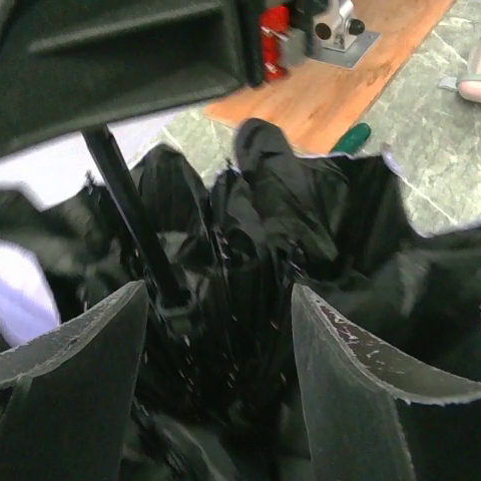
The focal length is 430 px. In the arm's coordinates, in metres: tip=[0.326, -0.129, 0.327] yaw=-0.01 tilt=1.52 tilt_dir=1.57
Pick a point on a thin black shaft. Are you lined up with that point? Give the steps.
Thin black shaft: pixel (103, 147)
Going straight down, the gripper lands at: (308, 456)
Gap right in the picture ~ -0.032 m
Gap up in the picture ~ 0.041 m
Picture right, in the arm's axes = (cos(yaw), sin(yaw)) = (cos(-0.01), sin(-0.01)) = (1.000, -0.010)
Picture up, in the arm's axes = (-sin(yaw), cos(yaw)) = (0.010, 1.000)
Move = gap right * picture right + gap up * picture up = -0.032 * (1.000, -0.010) + 0.041 * (0.010, 1.000) = (-0.032, 0.041) m
Target = tip + move = (0.326, -0.129) + (-0.032, 0.041) = (0.294, -0.088) m
Distance to move = sqrt((-0.032)**2 + 0.041**2) = 0.052 m
Lined up (within 0.02 m)? 0.052 >= 0.02, so no
